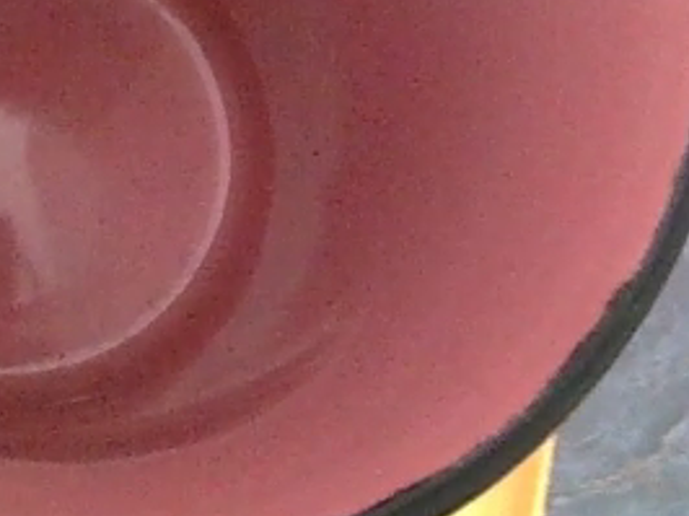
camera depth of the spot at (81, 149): 6 inches
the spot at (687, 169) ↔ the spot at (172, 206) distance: 4 inches
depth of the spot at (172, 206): 6 inches
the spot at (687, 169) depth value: 3 inches
